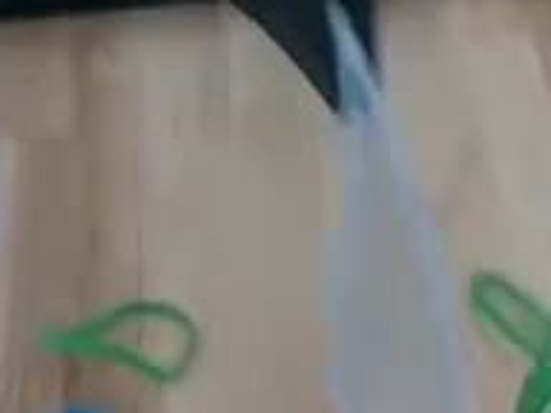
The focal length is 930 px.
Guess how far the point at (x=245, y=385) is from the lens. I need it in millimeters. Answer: 413 mm.
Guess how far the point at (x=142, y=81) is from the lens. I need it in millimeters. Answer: 546 mm.
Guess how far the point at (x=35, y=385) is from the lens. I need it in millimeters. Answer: 424 mm.
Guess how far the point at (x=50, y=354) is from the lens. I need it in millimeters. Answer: 434 mm.
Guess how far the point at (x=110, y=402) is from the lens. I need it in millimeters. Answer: 414 mm.
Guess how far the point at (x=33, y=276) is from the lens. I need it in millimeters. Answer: 463 mm.
